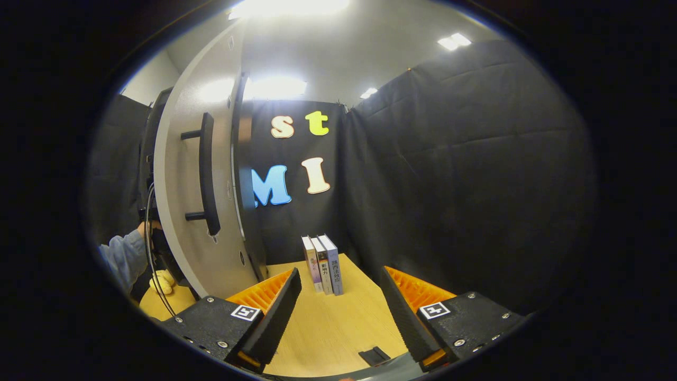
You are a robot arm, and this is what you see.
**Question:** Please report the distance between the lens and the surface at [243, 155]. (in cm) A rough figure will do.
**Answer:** 44

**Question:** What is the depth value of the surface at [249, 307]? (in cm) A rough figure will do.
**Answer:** 7

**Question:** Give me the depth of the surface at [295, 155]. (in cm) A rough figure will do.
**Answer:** 118

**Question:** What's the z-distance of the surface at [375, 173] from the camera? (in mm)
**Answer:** 1045

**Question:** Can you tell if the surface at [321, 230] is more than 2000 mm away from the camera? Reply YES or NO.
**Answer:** NO

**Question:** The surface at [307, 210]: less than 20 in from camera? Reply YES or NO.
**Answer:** NO

